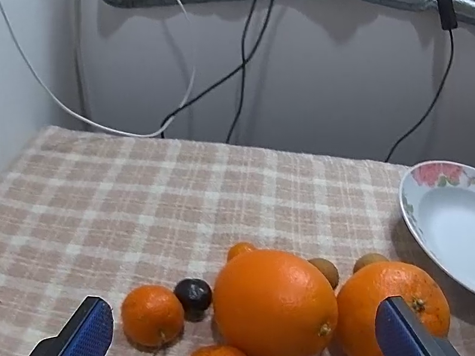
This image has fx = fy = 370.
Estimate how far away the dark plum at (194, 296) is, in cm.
23.5
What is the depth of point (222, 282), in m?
0.20
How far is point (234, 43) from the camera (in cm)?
45.0
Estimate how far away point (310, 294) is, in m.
0.18
